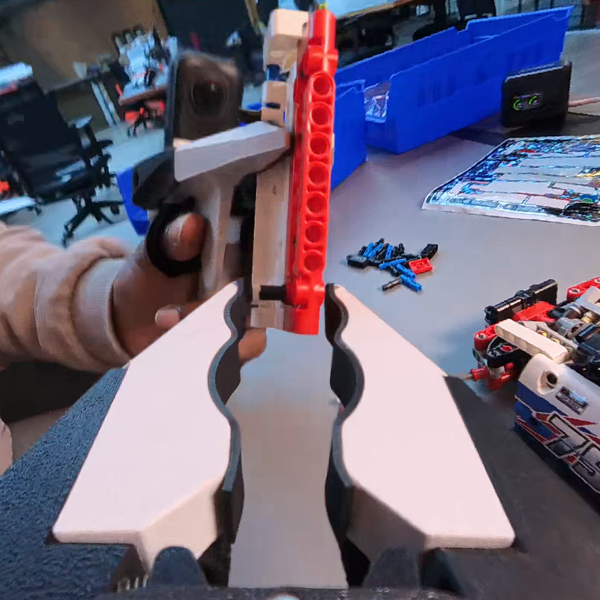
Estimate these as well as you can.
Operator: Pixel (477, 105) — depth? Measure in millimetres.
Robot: 631 mm.
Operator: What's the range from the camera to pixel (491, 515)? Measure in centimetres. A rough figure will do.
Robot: 6 cm.
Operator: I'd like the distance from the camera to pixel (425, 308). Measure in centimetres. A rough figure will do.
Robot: 32 cm.
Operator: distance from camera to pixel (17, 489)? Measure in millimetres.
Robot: 66 mm.
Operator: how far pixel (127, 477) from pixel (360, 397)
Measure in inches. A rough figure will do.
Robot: 2 in.
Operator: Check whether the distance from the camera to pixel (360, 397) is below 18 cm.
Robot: Yes.
